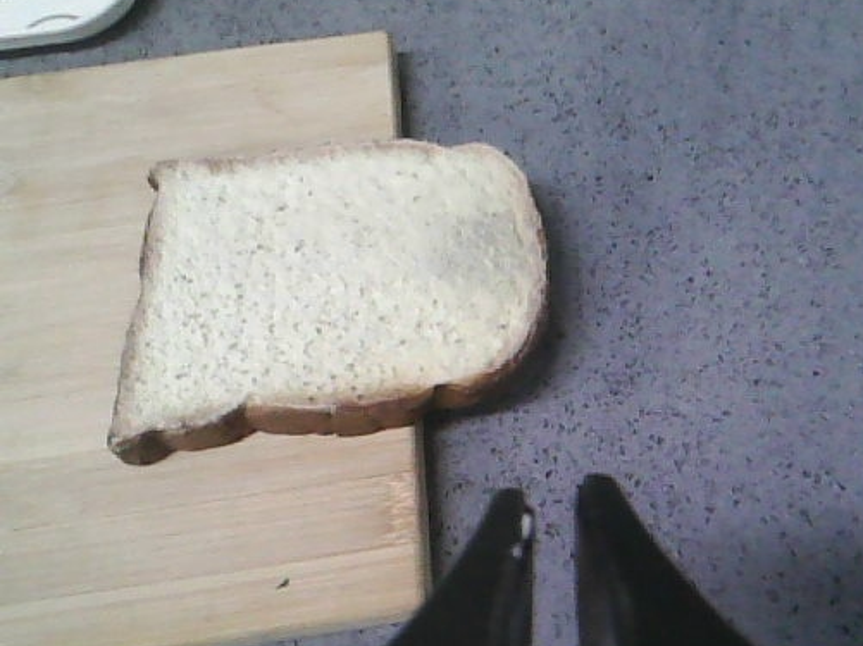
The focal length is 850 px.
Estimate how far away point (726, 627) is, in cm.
7.8
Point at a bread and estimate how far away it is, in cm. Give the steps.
Location: (329, 291)
Opposite edges: (133, 315), (548, 276)
Apparent span = sqrt((548 - 133)^2 + (315 - 276)^2) = 417 px
Real span ≈ 13.8 cm
Distance from the camera = focal length * real span / apparent span = 850 * 13.8 / 417 = 28.1 cm
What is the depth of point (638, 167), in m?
0.34
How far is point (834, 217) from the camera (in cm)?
32.8
